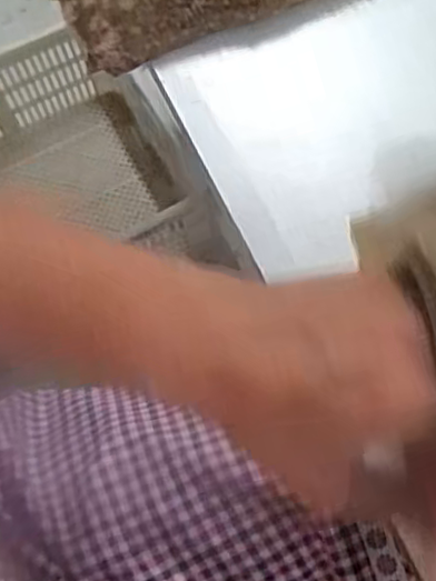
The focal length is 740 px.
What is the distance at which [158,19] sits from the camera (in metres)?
0.454

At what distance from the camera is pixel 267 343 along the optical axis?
0.898ft

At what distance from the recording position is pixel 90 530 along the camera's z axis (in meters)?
0.412

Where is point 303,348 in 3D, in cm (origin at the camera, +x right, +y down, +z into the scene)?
(3.1, 2.1, 26.9)

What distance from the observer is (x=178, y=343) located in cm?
28.5

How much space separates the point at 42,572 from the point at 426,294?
0.265 metres

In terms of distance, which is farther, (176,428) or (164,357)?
(176,428)

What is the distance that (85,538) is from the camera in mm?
411

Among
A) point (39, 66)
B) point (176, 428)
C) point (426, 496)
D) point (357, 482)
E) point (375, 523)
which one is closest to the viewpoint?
point (426, 496)

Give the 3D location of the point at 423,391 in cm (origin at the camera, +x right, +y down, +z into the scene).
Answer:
(7.1, 3.5, 25.3)

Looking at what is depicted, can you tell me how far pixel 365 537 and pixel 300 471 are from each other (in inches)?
5.57

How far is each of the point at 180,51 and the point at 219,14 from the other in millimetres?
33

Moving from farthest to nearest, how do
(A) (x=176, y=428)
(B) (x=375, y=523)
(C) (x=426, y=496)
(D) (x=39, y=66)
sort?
(D) (x=39, y=66)
(A) (x=176, y=428)
(B) (x=375, y=523)
(C) (x=426, y=496)

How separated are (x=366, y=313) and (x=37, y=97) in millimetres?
1110

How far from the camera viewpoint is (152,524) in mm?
415

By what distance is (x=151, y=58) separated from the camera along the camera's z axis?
45.4 cm

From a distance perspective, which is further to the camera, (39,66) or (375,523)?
(39,66)

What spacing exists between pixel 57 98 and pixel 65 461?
0.961m

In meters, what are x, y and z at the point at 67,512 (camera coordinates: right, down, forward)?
(-0.081, 0.121, 0.421)

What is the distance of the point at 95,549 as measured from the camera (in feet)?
1.338

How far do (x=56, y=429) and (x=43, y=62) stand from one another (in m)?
0.894

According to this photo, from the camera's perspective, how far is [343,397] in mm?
262

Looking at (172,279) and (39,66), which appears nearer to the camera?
(172,279)
